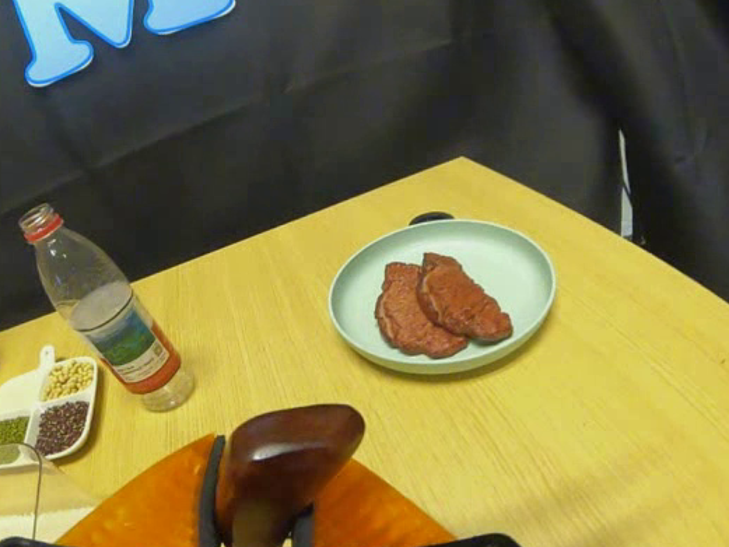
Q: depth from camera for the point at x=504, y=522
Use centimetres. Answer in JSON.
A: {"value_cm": 21.9}
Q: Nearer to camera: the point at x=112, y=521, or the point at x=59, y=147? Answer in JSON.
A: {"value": "point at x=112, y=521"}
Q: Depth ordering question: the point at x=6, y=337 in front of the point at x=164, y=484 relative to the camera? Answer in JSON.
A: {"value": false}
